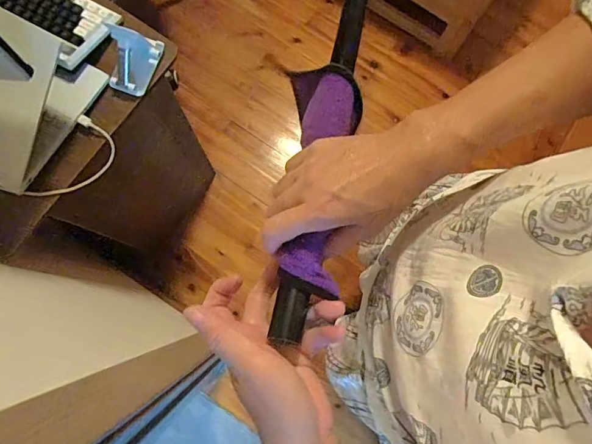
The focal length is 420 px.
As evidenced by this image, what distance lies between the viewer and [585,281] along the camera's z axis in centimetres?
19.9

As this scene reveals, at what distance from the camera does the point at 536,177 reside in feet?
0.957

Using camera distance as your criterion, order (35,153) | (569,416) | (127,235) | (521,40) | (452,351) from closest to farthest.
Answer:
(569,416), (452,351), (35,153), (127,235), (521,40)

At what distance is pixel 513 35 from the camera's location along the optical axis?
1697 mm

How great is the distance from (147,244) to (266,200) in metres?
0.410

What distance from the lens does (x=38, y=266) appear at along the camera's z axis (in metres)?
1.103

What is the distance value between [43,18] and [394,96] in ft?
3.739

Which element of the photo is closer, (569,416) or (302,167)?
(569,416)

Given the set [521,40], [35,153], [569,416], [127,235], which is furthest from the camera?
[521,40]

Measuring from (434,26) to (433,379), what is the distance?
59.45 inches

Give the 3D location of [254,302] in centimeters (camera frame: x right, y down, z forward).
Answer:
(-3.6, 7.1, 36.8)

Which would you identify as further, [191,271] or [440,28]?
[440,28]

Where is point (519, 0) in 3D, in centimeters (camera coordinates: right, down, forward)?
(91.6, -91.0, 171.9)

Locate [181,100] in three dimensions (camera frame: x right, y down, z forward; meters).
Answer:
(-0.388, -0.414, 1.425)

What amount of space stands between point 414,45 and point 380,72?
0.579 feet

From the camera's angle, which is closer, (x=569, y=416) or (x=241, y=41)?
(x=569, y=416)

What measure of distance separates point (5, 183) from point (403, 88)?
1288 millimetres

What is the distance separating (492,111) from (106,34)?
0.645 metres

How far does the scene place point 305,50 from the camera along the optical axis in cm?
152.1

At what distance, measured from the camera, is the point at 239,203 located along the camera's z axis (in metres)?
1.411

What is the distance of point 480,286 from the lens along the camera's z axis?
280mm

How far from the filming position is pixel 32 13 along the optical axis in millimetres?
693

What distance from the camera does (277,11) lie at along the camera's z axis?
5.066ft
